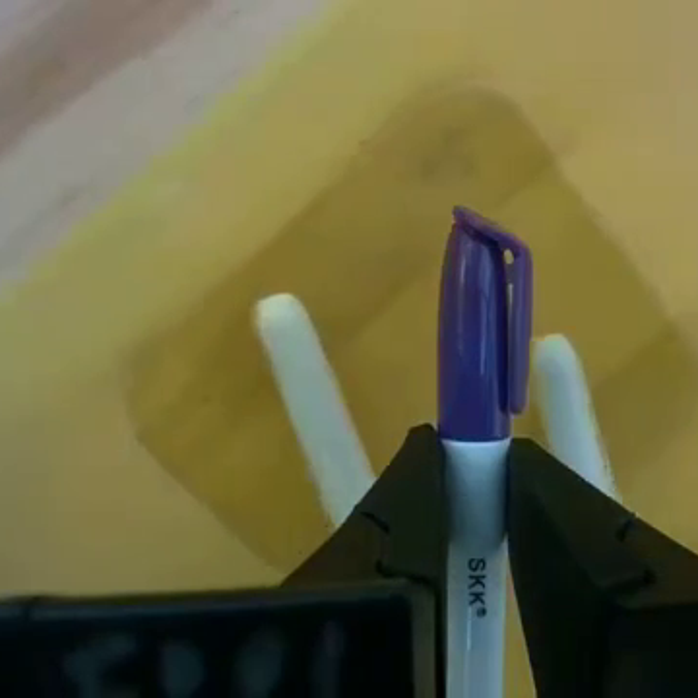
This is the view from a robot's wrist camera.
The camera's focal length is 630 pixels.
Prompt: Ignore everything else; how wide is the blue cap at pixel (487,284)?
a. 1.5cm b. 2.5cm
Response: a

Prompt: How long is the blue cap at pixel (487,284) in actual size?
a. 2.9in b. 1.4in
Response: b

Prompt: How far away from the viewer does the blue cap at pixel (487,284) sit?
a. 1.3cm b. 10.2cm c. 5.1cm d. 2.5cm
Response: b

